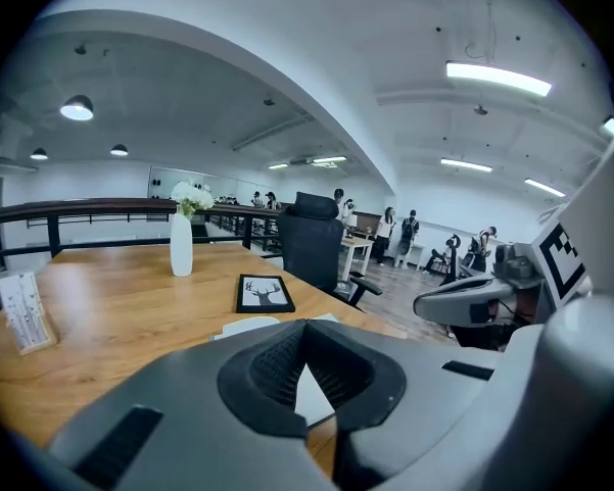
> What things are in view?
Table, vase of flowers, framed picture, office chair, people, ceiling lights, robot parts
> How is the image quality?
The room is brightly lit, with wide-angle distortion and dark corners.
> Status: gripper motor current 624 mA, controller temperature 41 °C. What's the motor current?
624 mA
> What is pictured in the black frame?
A deer head with antlers
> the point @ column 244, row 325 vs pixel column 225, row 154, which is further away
pixel column 225, row 154
